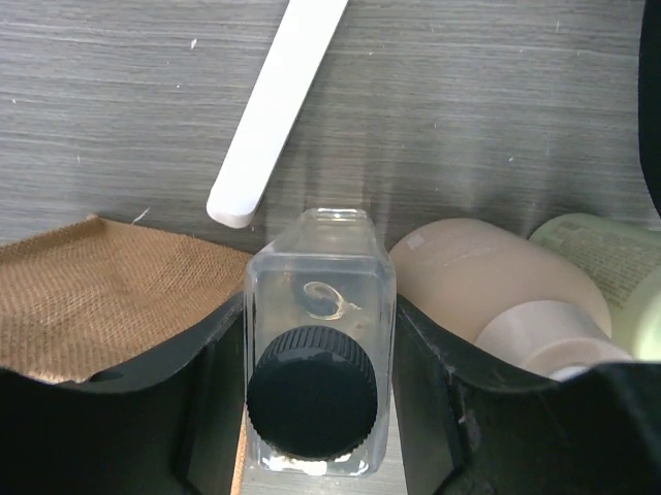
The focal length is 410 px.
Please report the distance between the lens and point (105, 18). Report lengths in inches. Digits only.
10

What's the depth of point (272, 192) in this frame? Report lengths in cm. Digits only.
27

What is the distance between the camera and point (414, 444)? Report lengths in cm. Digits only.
10

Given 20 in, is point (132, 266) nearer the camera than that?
yep

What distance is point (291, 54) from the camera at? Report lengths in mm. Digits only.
232

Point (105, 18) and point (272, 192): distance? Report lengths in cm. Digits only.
15

